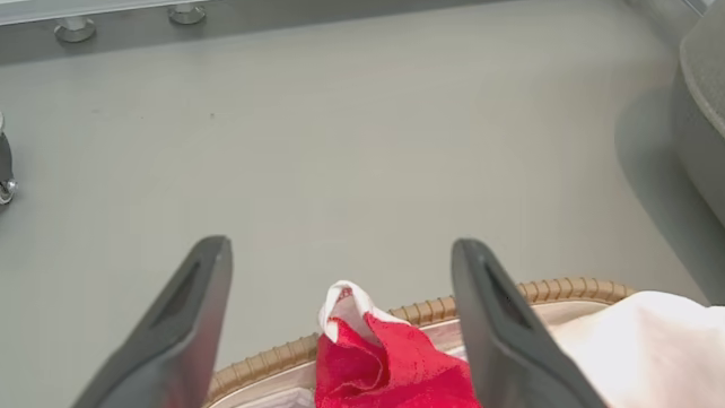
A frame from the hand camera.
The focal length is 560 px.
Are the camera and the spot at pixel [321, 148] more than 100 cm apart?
no

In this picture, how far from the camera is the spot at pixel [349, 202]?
From the lens, the spot at pixel [349, 202] is about 47.8 cm away.

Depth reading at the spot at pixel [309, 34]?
The camera depth at the spot at pixel [309, 34] is 58.9 cm.

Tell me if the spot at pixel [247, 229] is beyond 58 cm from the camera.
no

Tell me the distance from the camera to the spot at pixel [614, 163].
In this image, the depth of the spot at pixel [614, 163] is roughly 55.3 cm.

